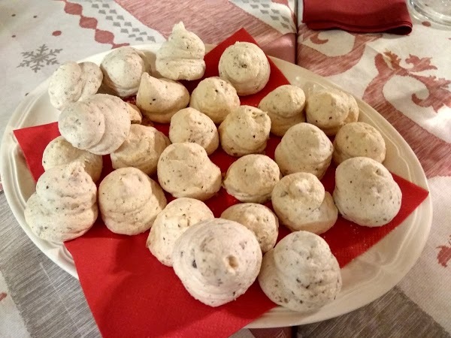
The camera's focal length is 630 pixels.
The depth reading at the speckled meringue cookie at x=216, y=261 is 35.4 cm.
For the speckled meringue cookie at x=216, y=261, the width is 5.0 cm.
